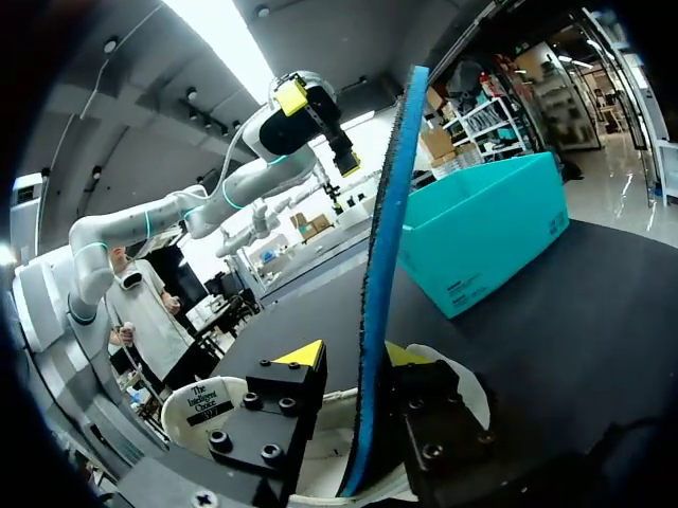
Question: Compare the surface at <440, 91> with the surface at <243, 279>: which one is closer to the camera?
Answer: the surface at <243, 279>

Question: Compare the surface at <537, 293> with the surface at <460, 188>: which one is closer to the camera?
Answer: the surface at <537, 293>

Question: Compare the surface at <301, 330> with the surface at <354, 192>: which one is closer to the camera?
Answer: the surface at <301, 330>

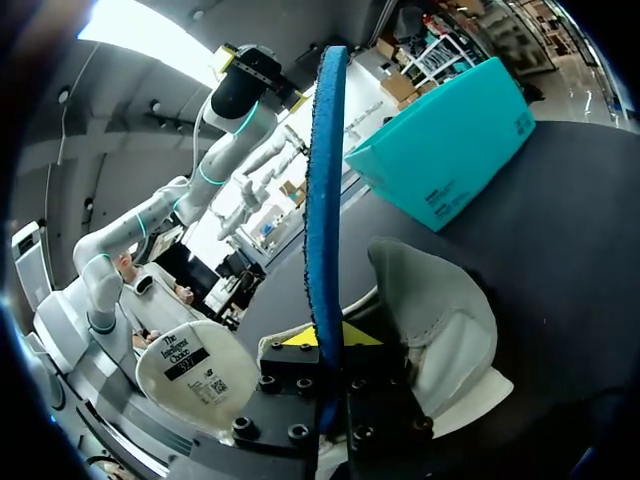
Question: Compare the surface at <413, 140> with the surface at <213, 229>: which one is closer to the camera?
Answer: the surface at <413, 140>

Question: Compare the surface at <184, 175> with the surface at <225, 306>: which one is closer to the camera?
Answer: the surface at <225, 306>

Question: Compare the surface at <469, 183> with the surface at <192, 242>: which one is closer to the camera?
Answer: the surface at <469, 183>

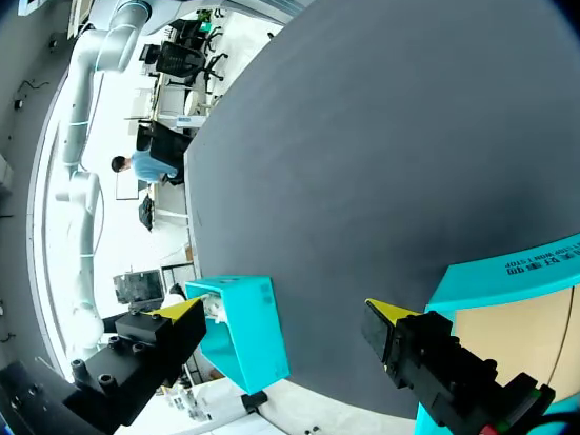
Question: Compare the surface at <130, 294> with the surface at <364, 379>: which one is closer to the camera?
Answer: the surface at <364, 379>

Question: Compare the surface at <207, 285> with the surface at <293, 397>: which one is closer to the camera?
Answer: the surface at <207, 285>

Question: Compare the surface at <344, 355> with the surface at <238, 35>: which one is closer to the camera?
Answer: the surface at <344, 355>

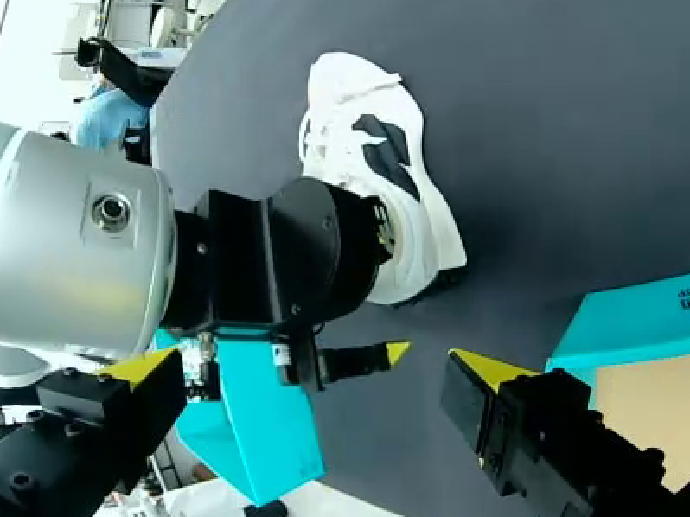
Question: Compare the surface at <31, 68> with the surface at <277, 261>: which one is closer to the camera?
Answer: the surface at <277, 261>

Question: Compare the surface at <201, 299> with the surface at <462, 305>: which one is closer to the camera?
Answer: the surface at <201, 299>

Question: Compare the surface at <616, 196> with the surface at <457, 303>: which one is closer to the camera?
Answer: the surface at <616, 196>

